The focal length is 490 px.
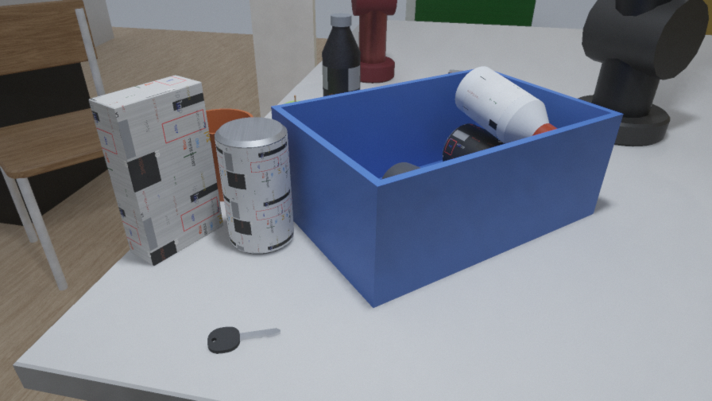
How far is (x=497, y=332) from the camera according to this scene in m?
0.400

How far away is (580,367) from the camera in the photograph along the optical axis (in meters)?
0.369

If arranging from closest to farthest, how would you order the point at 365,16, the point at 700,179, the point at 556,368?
the point at 556,368 → the point at 700,179 → the point at 365,16

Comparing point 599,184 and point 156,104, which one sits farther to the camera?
point 599,184

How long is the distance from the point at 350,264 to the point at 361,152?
18.8 centimetres

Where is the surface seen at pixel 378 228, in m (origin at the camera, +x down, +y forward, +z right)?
(0.022, 0.383, 0.018)

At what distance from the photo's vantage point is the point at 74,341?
388 mm

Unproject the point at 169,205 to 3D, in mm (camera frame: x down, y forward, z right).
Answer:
(5, 463, -176)

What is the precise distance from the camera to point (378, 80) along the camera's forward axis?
97.3 centimetres

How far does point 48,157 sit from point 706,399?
1.696 metres

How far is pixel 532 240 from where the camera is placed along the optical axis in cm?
51.3

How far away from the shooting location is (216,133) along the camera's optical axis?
1.465 feet

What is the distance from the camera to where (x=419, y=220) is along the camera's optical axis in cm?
40.4

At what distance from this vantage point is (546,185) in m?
0.482

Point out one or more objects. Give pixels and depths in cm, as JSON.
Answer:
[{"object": "can", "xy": [256, 184], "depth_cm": 44.4}, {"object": "bottle", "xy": [501, 106], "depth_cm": 52.3}, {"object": "key", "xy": [233, 338], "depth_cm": 38.8}, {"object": "box", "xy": [160, 165], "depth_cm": 44.1}]

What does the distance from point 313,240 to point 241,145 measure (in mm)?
131

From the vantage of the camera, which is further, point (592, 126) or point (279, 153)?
point (592, 126)

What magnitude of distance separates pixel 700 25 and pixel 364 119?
19.25 inches
